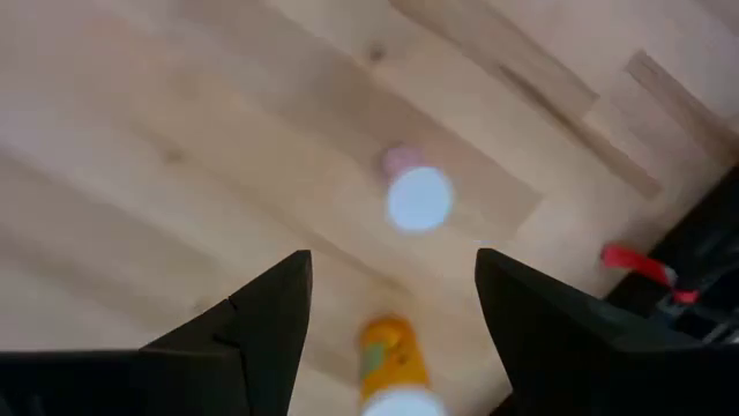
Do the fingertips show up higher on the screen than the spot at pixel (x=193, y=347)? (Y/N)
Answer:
Y.
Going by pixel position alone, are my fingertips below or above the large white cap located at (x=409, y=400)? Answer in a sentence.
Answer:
In the image, the fingertips are above the large white cap located at (x=409, y=400).
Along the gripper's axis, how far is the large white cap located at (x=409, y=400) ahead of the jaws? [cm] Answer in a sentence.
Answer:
Along the tool axis, the large white cap located at (x=409, y=400) sits beyond the tool tip by 3.8 cm.
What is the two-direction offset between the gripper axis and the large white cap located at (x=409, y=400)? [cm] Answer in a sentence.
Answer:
The in-plane displacement from the gripper axis to the large white cap located at (x=409, y=400) amounts to 0.8 cm to the right and 9.3 cm down.
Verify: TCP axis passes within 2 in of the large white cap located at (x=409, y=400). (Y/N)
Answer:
N
